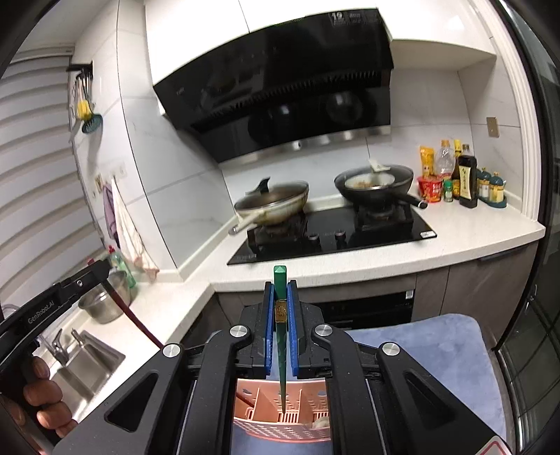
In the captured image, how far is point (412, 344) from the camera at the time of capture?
353 mm

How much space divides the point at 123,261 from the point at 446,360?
1198mm

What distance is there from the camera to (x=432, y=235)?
1.906ft

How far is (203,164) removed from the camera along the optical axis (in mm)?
1002

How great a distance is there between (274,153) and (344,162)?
0.351m

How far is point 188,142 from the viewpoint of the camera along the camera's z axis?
0.887 m

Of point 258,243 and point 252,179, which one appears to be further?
point 252,179

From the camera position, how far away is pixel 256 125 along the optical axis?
88.1 cm

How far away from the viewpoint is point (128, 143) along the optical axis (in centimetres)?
56.9

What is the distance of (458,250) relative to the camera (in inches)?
18.95

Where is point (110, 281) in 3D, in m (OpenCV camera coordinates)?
(-0.743, 0.200, 0.708)

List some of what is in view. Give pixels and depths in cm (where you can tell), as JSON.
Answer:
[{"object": "blue mat", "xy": [437, 350], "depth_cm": 31.2}, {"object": "green chopstick", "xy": [280, 336]}]

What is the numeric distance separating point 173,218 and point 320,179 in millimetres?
723

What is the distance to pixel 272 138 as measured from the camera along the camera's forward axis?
93.2cm

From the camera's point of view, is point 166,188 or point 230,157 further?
point 230,157

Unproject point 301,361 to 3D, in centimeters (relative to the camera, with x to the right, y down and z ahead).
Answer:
(0.7, 4.2, 6.4)

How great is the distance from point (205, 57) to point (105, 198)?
0.669 meters

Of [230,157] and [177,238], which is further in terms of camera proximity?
[230,157]
